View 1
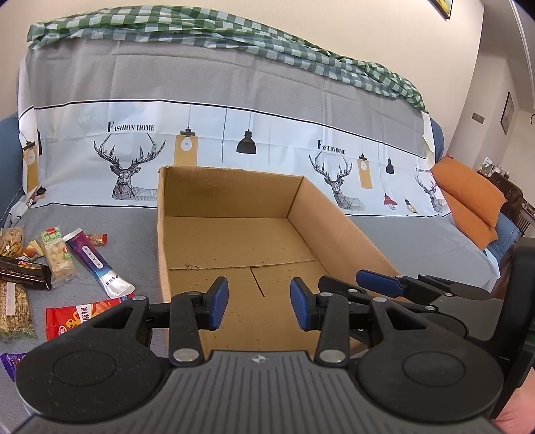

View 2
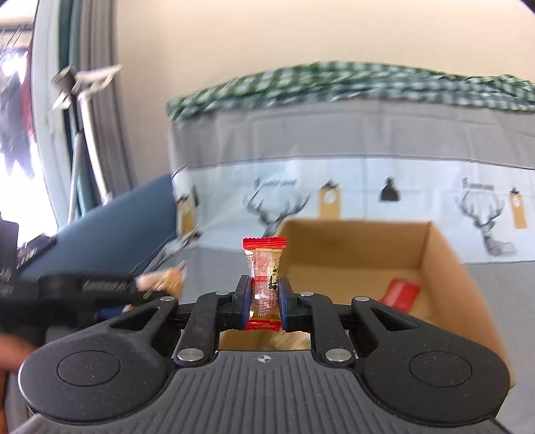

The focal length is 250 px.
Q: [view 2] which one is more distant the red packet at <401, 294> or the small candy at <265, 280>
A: red packet
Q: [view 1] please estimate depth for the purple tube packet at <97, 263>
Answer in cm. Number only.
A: 31.5
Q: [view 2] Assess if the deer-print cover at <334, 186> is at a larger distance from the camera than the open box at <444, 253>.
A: yes
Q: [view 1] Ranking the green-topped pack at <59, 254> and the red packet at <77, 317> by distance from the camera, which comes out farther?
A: green-topped pack
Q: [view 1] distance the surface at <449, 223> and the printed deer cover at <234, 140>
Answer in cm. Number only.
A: 98.7
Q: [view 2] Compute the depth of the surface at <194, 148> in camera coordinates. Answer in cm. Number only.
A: 74.4
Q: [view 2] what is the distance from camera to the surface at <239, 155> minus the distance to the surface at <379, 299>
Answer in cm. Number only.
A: 34.4
